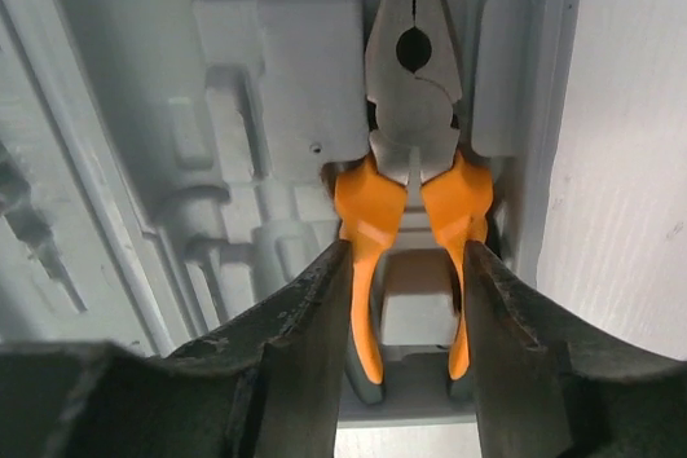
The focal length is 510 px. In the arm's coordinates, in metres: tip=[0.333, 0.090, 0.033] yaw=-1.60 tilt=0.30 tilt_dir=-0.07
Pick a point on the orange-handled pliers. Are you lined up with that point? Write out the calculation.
Orange-handled pliers: pixel (413, 61)
Spot straight below the gripper: (405, 210)
Offset right in the image: about 0.001 m
Offset up in the image: about 0.055 m
Image right, in the arm's axes = (cos(yaw), sin(yaw)) = (cos(-1.60), sin(-1.60)) = (-0.029, -1.000)
Image up, in the arm's axes = (-sin(yaw), cos(yaw)) = (1.000, -0.029)
Move = offset right * image right + offset up * image up = 0.001 * (-0.029, -1.000) + 0.055 * (1.000, -0.029) = (0.055, -0.003) m
New position = tip + move = (0.333, 0.090) + (0.055, -0.003) = (0.388, 0.087) m
Length of the move = sqrt(0.055^2 + (-0.003)^2) = 0.055 m
Lined up (within 0.02 m)? 0.055 >= 0.02, so no
